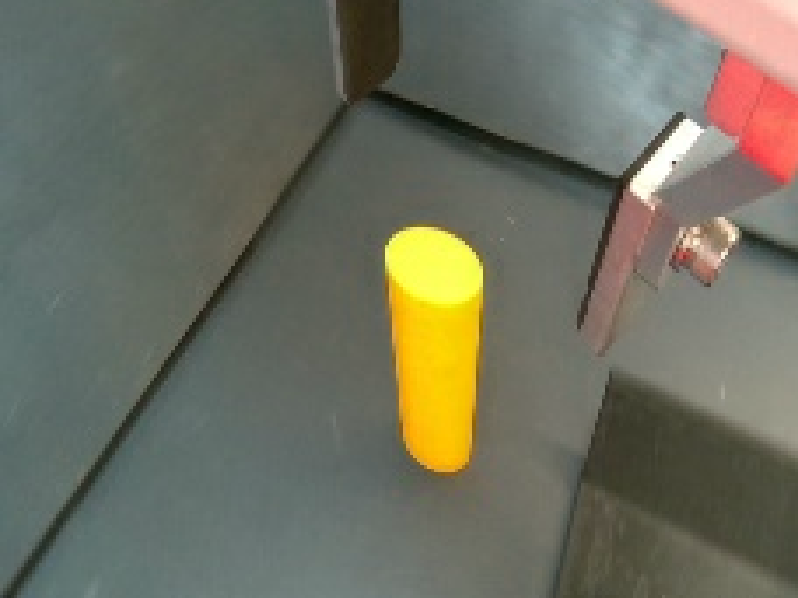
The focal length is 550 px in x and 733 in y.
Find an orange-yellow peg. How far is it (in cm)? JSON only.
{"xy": [435, 278], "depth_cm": 18.3}
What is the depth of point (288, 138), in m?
0.340
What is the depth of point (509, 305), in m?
0.303
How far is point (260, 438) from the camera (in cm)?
26.7
